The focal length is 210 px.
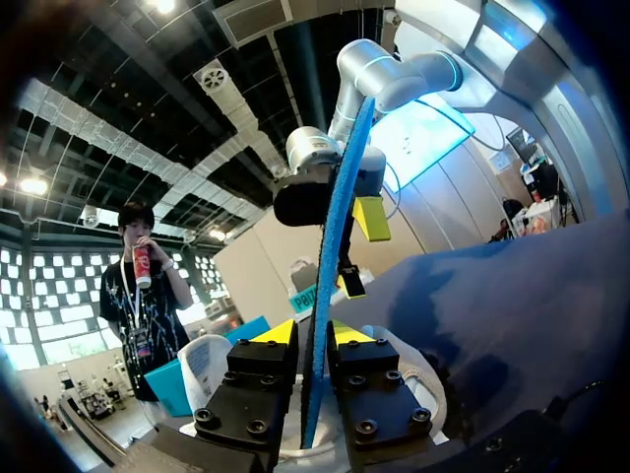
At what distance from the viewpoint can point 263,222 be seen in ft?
8.275

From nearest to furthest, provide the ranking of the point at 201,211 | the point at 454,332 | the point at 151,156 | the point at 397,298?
the point at 454,332
the point at 397,298
the point at 151,156
the point at 201,211

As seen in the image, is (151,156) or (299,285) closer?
(299,285)

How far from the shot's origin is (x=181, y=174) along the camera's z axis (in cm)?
465.2

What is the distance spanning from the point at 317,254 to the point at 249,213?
17.245ft

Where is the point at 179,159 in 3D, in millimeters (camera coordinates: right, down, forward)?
(-3511, -2161, 4335)

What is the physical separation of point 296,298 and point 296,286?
0.143 metres

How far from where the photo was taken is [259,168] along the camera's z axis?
6.204 m

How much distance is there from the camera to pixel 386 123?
1680 millimetres

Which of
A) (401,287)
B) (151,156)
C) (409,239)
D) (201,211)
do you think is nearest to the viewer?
(401,287)

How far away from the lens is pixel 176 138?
3946mm

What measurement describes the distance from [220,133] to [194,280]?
16.029 feet

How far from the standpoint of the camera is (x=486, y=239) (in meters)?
1.883

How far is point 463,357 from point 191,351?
0.253 meters

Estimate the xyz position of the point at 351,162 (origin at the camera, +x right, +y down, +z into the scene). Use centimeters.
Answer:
(1.8, -3.6, 8.9)

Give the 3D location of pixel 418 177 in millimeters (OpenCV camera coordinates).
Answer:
(1175, -709, 2035)

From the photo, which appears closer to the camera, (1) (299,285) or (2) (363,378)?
(2) (363,378)

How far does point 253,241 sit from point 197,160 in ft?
12.862

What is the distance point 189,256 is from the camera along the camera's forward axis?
6.832m

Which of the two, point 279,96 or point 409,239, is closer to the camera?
point 409,239

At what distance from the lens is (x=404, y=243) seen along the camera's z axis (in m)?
2.030

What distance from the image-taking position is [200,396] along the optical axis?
81mm

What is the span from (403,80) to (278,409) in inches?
19.21
